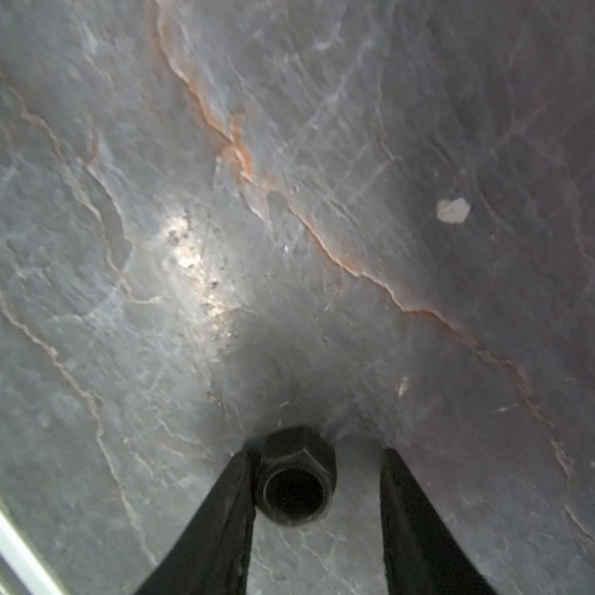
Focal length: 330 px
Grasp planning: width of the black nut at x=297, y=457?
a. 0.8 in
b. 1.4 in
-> a
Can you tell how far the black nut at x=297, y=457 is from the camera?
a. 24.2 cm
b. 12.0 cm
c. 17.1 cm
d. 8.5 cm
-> d
